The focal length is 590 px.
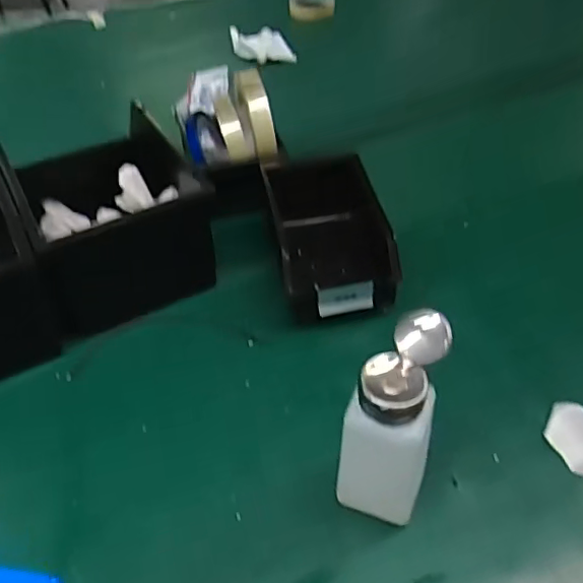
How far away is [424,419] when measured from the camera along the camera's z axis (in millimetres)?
352

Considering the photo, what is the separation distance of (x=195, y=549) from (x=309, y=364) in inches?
6.67

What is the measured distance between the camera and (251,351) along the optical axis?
0.516m

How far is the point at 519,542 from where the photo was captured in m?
0.392

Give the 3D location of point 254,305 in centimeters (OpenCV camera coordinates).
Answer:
(-3.5, 1.3, 55.8)

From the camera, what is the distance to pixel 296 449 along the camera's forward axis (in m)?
0.447

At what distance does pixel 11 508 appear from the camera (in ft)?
1.408

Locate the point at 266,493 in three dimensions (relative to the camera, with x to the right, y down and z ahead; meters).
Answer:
(-0.018, 0.147, 0.428)

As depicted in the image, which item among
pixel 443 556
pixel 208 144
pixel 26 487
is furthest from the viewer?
pixel 208 144

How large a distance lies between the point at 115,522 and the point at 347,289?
0.260 m

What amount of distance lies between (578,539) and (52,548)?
357 mm

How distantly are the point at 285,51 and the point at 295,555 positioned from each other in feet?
2.450

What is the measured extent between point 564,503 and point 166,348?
33.5 centimetres

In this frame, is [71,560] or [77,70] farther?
[77,70]

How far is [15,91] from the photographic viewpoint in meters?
0.974

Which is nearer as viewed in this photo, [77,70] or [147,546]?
[147,546]

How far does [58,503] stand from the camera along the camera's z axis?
1.408 ft

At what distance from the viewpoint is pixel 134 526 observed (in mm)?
417

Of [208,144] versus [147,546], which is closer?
[147,546]

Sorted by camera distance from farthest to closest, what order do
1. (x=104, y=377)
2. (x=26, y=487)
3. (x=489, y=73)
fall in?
(x=489, y=73), (x=104, y=377), (x=26, y=487)

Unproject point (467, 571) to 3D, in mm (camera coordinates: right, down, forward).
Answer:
(115, 183, 383)

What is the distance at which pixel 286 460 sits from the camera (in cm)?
44.2

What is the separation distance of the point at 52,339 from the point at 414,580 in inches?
13.69
